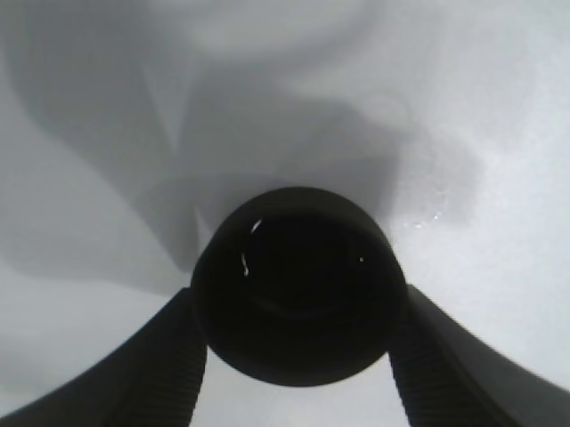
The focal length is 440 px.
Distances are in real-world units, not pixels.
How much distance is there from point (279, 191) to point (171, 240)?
0.134 feet

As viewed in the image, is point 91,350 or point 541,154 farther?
point 91,350

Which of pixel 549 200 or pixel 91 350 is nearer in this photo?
pixel 549 200

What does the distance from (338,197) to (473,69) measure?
0.05 m

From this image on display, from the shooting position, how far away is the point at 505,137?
131 millimetres

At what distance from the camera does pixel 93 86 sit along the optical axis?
13.2 centimetres

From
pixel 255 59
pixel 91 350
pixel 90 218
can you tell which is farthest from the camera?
pixel 91 350

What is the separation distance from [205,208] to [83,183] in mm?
40

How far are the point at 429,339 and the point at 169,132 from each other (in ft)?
0.30

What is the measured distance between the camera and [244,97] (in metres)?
0.13

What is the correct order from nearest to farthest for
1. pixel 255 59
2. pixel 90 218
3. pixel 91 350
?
pixel 255 59
pixel 90 218
pixel 91 350

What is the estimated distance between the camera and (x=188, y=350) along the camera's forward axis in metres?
0.09

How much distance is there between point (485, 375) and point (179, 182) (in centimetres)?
10.1

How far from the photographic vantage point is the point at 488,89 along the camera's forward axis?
0.13m

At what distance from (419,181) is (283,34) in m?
0.06

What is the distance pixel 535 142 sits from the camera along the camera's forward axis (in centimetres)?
13.1

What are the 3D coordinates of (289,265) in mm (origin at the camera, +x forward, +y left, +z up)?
(139, -1, -21)

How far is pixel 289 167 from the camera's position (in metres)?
0.14

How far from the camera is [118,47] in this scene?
5.00 inches

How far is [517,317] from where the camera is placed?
0.505ft

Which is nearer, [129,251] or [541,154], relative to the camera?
[541,154]

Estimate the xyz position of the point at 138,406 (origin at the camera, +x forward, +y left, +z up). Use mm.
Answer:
(67, 22, -31)

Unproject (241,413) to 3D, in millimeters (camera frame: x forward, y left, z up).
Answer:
(178, 17, -86)
